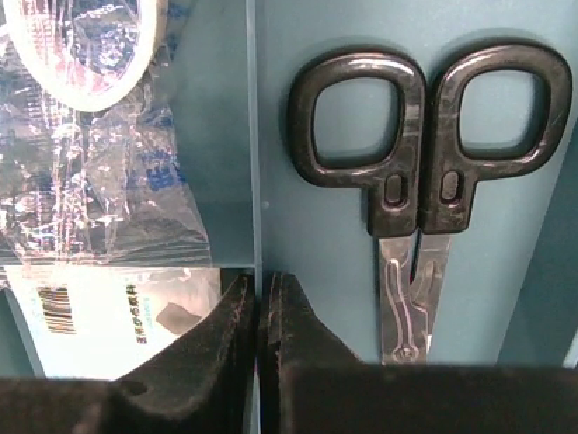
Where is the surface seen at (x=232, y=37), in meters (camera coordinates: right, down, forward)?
(-0.013, -0.042, 0.130)

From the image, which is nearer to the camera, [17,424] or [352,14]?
[17,424]

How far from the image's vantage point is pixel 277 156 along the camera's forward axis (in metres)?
0.144

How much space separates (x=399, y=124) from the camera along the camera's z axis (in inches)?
5.26

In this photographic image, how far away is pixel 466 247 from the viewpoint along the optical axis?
160 mm

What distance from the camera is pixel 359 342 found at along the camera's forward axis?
7.13 inches

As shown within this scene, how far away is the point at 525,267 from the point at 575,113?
4.9 cm

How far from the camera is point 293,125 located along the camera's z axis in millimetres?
134

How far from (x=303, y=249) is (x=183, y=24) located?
68mm

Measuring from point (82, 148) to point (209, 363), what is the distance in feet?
0.221

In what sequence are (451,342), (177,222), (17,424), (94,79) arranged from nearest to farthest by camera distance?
(17,424), (94,79), (177,222), (451,342)

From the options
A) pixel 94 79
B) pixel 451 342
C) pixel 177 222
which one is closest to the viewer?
pixel 94 79

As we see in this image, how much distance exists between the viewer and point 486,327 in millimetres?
177

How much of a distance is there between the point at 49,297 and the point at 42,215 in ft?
0.085

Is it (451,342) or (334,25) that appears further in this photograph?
(451,342)

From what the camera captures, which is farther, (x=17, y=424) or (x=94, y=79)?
(x=94, y=79)

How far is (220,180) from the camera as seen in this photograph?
0.487ft

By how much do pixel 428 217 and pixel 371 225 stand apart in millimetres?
15

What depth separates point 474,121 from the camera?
0.456ft

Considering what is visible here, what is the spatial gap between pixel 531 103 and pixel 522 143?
0.011 m

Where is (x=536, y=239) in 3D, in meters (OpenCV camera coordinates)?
(0.072, 0.006, 0.159)

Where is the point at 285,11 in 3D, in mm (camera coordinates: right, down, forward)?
(-1, -46, 125)

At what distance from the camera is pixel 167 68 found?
0.435 ft
